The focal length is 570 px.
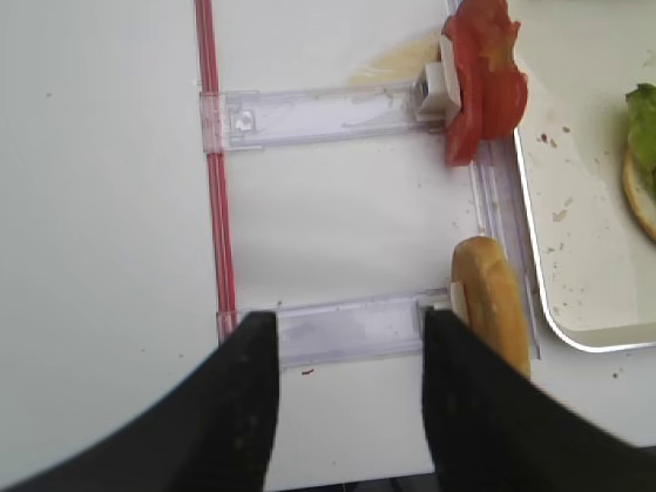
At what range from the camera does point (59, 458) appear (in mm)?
341

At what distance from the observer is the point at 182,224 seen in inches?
13.98

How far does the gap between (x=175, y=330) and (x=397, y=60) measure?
0.219 m

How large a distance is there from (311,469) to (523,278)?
16.9 centimetres

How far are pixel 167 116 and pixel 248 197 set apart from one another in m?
0.073

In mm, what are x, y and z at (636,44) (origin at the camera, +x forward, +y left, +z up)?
(369, -203, 132)

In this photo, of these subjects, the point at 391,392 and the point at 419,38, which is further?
the point at 419,38

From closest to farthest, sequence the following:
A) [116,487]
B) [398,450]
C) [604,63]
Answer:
[116,487]
[398,450]
[604,63]

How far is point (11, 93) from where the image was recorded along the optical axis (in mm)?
364

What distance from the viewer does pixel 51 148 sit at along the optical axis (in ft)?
1.181

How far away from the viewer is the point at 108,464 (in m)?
0.067

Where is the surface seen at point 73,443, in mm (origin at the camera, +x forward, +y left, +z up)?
(342, 145, -112)

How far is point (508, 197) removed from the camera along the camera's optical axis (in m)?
0.357

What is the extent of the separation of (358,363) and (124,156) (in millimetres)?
191

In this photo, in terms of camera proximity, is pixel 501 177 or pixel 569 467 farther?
pixel 501 177

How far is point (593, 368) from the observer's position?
1.137 ft

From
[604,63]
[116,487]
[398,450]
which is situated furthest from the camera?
[604,63]

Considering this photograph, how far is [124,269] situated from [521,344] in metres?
0.231

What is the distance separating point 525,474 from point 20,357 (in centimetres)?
35.0

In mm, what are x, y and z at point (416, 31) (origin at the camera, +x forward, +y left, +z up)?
(371, -58, 141)

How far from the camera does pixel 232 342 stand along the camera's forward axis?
0.103 meters

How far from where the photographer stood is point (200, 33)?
0.369 m

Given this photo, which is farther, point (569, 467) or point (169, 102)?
point (169, 102)
